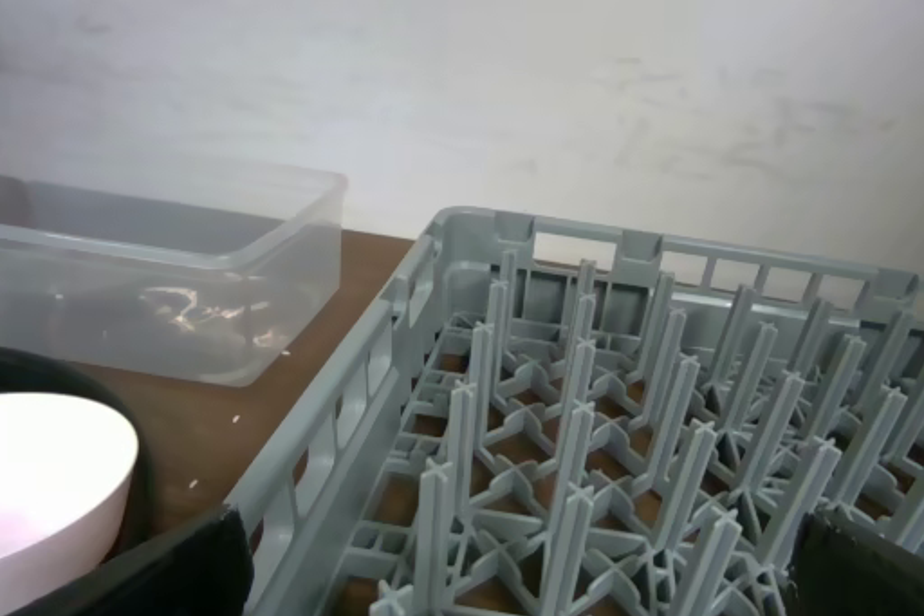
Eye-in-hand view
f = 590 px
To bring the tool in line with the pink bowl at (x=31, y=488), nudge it left.
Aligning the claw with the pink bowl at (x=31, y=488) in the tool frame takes 0.24 m to the left and 0.12 m down.
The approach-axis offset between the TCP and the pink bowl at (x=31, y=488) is 0.15 m.
